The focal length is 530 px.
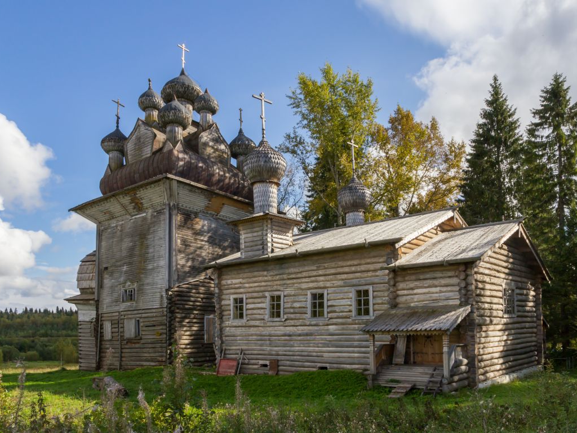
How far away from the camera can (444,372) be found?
13508mm

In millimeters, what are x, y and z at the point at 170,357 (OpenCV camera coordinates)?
(-5099, 6073, 22808)

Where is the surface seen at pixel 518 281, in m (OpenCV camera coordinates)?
(8.11, 2.27, 18.42)

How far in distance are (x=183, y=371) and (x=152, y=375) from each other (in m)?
14.3

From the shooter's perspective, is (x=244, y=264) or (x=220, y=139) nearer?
(x=244, y=264)

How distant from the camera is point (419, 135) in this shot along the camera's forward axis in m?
30.3

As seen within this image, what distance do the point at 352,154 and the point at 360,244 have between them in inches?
418

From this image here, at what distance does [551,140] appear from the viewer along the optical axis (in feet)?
87.3

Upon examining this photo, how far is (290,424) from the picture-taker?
7.68 meters

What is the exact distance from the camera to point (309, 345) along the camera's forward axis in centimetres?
1777

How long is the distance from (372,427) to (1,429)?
5062mm

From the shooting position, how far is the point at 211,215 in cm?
2634

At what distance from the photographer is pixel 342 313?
17071 mm

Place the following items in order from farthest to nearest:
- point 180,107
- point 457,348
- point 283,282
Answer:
point 180,107
point 283,282
point 457,348

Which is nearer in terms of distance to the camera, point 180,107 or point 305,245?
point 305,245

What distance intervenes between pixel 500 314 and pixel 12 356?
46644 mm

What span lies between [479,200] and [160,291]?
18264 mm

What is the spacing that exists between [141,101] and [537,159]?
22.2 metres

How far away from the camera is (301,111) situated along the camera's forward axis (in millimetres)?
31133

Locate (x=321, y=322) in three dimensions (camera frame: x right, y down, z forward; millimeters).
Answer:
(1100, 3526, 17549)

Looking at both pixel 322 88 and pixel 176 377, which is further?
pixel 322 88

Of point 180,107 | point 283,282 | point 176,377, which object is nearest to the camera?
point 176,377

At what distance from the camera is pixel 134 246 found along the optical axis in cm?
2543
